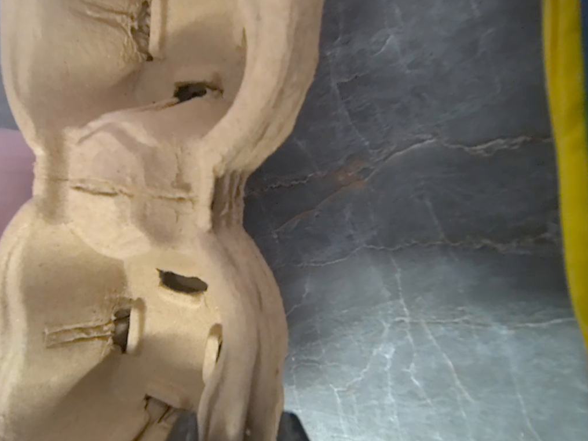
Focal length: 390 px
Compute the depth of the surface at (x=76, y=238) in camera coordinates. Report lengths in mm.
~125 millimetres.

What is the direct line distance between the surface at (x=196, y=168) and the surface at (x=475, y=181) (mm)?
~83 millimetres.

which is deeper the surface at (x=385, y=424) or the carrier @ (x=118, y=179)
The surface at (x=385, y=424).

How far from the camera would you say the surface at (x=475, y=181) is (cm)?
~12.6 centimetres.

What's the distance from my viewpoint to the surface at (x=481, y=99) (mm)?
~123 millimetres.

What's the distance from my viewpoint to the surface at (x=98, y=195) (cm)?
~10.6 centimetres.

